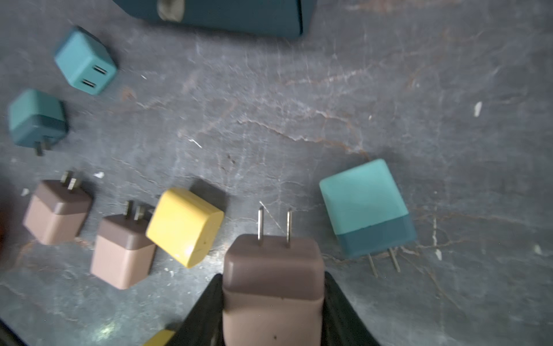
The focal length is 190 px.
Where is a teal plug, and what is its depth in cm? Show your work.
Location: (366, 206)
Opposite edges: (335, 234), (406, 207)
Span in pixels = √((406 − 335)² + (234 − 207)²) = 76 px
Physical span ≈ 4.1 cm
Depth = focal length × physical span ÷ span in pixels = 190 × 4.1 ÷ 76 = 10.2 cm
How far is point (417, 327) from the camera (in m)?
0.122
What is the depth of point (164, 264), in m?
0.172
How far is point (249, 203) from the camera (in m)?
0.157
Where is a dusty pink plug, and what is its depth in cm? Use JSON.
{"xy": [272, 263], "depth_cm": 7.6}
